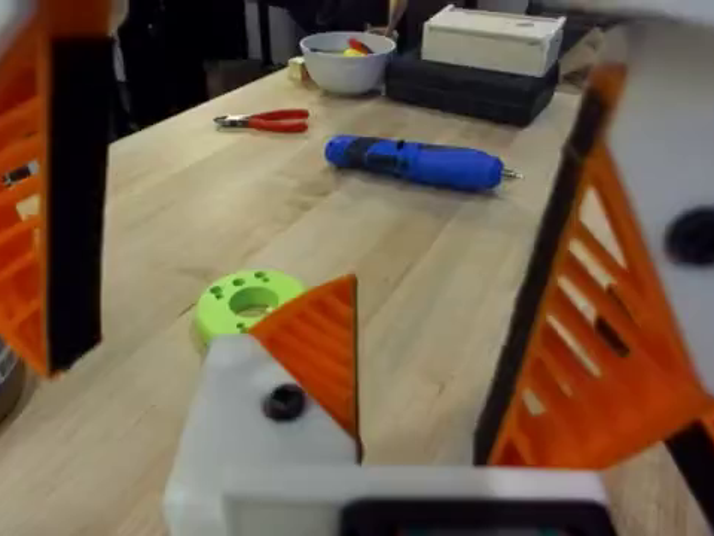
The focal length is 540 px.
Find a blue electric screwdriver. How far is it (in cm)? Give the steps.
Location: (418, 161)
Edges: (324, 148), (505, 175)
Apparent size = sqrt((505 - 324)^2 + (175 - 148)^2) = 183 px
Actual size ≈ 21.1 cm
Depth = focal length * actual size / apparent size = 540 * 21.1 / 183 = 62.3 cm
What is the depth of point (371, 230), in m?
0.55
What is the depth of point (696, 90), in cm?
9.1
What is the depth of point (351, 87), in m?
0.85
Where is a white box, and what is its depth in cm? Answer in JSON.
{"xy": [493, 37], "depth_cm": 77.5}
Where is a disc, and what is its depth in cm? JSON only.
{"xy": [247, 300], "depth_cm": 43.6}
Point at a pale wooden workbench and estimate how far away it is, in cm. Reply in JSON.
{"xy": [475, 283], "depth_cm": 47.7}
